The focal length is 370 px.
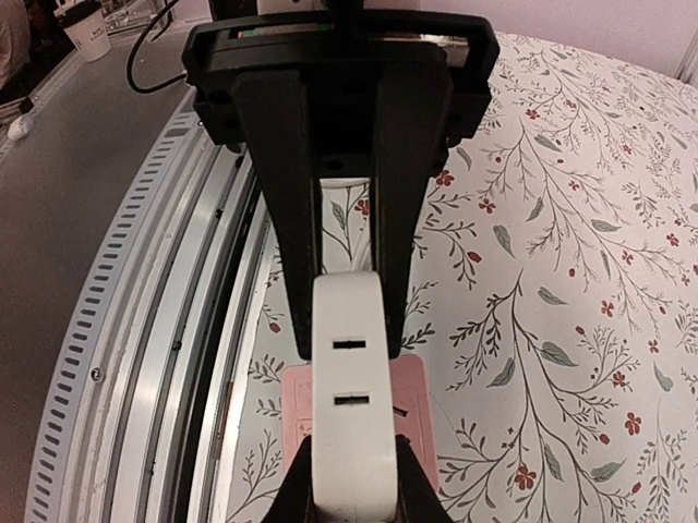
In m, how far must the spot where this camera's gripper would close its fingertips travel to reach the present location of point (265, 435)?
0.143

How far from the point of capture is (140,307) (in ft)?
0.848

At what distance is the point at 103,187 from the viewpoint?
0.330m

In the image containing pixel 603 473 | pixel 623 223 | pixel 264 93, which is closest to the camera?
pixel 264 93

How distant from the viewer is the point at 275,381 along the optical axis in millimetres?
230

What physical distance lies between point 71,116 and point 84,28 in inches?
8.11

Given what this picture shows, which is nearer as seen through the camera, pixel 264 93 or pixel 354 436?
pixel 354 436

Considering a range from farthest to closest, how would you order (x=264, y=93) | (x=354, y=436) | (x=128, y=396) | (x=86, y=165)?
(x=86, y=165) > (x=128, y=396) > (x=264, y=93) > (x=354, y=436)

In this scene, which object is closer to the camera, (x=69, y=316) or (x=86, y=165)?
(x=69, y=316)

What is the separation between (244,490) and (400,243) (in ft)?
0.635

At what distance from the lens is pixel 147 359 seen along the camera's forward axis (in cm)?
23.9

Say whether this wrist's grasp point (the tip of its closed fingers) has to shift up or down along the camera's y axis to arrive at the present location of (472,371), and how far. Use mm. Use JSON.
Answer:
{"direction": "down", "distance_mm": 21}

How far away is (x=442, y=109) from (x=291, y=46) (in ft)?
0.149

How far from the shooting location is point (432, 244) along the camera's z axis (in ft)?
0.920

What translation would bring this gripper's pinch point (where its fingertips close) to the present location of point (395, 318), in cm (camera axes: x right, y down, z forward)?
(1.1, -3.7, 0.3)

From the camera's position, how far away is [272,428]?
21.5 cm

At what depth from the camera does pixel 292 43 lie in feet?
0.302

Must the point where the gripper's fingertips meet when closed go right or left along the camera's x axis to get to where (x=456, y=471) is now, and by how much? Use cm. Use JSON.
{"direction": "right", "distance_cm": 6.3}

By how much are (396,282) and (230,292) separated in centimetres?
20.3

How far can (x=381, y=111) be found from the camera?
9.1 centimetres

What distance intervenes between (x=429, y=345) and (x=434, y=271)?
57 millimetres

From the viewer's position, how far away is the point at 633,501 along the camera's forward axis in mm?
167

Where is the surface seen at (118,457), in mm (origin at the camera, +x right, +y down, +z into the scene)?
(-162, 138, 200)

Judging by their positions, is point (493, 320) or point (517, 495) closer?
point (517, 495)

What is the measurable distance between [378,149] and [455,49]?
0.152ft

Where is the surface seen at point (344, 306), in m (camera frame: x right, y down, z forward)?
(-0.001, 0.011, 0.083)

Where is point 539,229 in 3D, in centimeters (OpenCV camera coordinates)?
(15.8, -2.5, 28.5)
